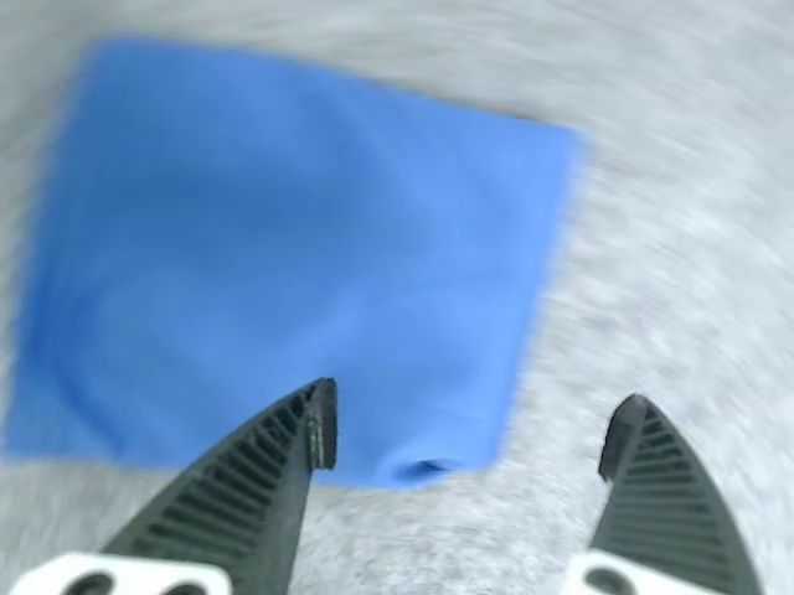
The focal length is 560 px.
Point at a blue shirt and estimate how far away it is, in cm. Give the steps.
Position in the image: (298, 247)
Edge pixels: (30, 238), (531, 321)
Apparent span = √((531 − 30)² + (321 − 238)²) = 508 px
Actual span ≈ 20.1 cm
Depth = focal length × actual span / apparent span = 560 × 20.1 / 508 = 22.2 cm
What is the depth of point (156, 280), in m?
0.227
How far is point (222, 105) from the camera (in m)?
0.218
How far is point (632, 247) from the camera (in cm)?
21.3
